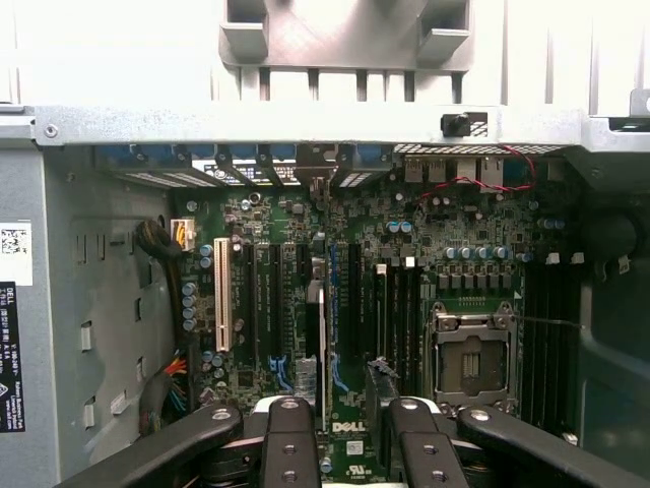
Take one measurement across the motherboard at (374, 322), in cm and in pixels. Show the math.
Actual size ≈ 26.2 cm
Opposite edges: (200, 345), (524, 304)
Size in the image = √((524 - 200)² + (345 - 304)²) = 327 px
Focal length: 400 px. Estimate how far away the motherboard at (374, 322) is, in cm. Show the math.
Depth = focal length × actual size / size in the image = 400 × 26.2 / 327 = 32.0 cm
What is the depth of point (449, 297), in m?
0.320
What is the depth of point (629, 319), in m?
0.280
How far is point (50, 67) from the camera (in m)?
0.314
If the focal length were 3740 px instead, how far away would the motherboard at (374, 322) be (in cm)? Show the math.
Depth = focal length × actual size / size in the image = 3740 × 26.2 / 327 = 299.7 cm
